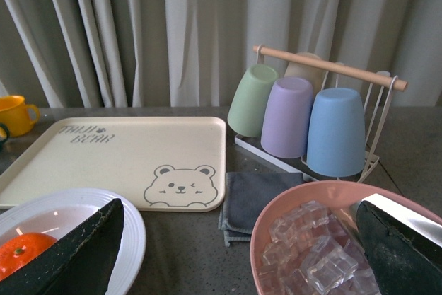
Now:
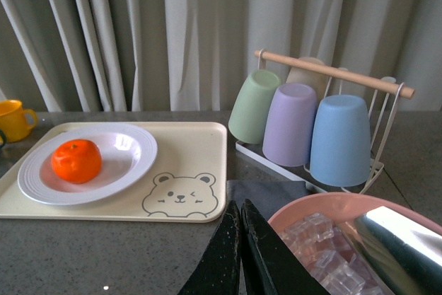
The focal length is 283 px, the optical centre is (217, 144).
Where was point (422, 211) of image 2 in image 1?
[416, 201]
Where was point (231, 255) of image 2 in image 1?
on the gripper
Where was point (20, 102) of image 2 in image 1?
[22, 98]
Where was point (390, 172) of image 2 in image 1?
[385, 164]
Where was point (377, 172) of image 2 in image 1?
[372, 164]
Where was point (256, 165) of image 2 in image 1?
[254, 158]
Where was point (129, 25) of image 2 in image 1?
[129, 21]
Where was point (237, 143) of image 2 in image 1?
[236, 137]
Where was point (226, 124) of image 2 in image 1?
[225, 119]
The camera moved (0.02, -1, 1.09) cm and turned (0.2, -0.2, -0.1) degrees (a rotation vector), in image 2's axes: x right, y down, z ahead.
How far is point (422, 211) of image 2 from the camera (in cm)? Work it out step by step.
Same point in image 1: (416, 201)
Lens distortion: small
Without the rotation = (416, 201) rotated by (-0.2, 0.2, 0.1) degrees = (418, 203)
Shift in y = 203 − 211 = -8 px, too small to triangulate
Depth by eye ≈ 40.4 cm
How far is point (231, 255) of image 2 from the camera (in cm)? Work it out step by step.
Same point in image 1: it moves with the camera, so can't triangulate
Depth by eye ≈ 7.1 cm
